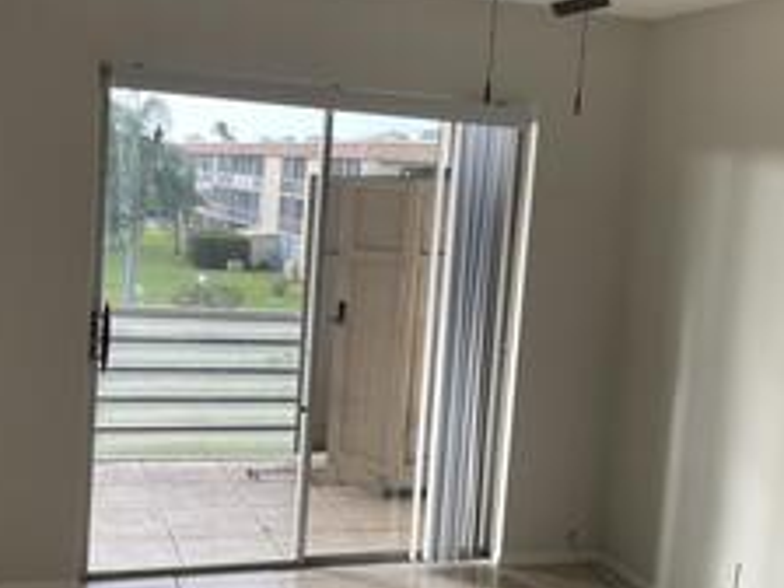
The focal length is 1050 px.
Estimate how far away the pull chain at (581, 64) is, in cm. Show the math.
Edge pixels: (585, 14), (577, 115)
Physical size ≈ 21.3 cm
Size in the image = √((585 − 577)² + (115 − 14)²) = 101 px
Depth = focal length × physical size ÷ size in the image = 1050 × 21.3 ÷ 101 = 221.4 cm
